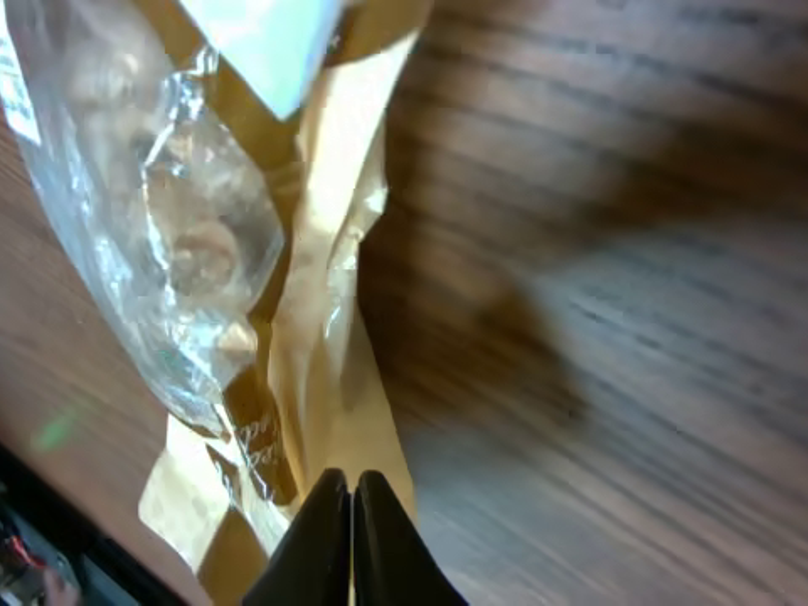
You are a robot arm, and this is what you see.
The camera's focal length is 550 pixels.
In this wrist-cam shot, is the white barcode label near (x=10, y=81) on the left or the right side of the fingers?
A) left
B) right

A)

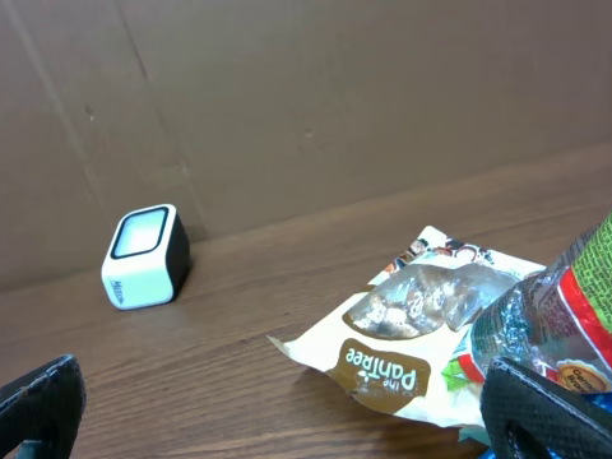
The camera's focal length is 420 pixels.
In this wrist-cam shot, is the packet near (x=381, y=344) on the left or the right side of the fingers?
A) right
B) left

A)

